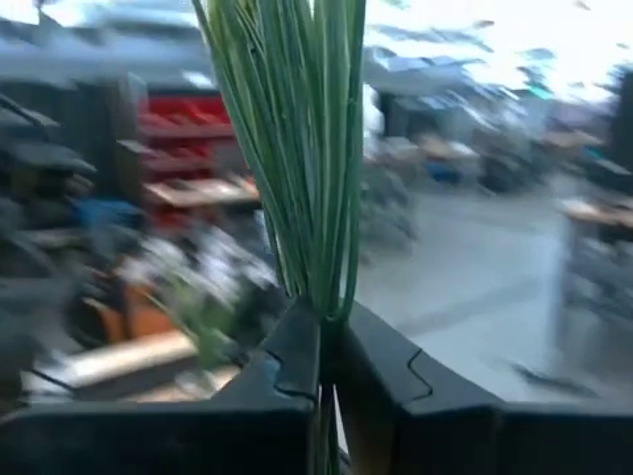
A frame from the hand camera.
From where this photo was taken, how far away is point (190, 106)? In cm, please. Approximately 407.8 cm
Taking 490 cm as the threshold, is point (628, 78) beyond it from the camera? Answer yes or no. No
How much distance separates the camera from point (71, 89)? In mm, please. Approximately 4083 mm
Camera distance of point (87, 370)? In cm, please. Approximately 73.3 cm
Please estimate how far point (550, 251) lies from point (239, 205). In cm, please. Approximately 312.4 cm
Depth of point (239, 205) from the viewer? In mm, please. Approximately 3641 mm
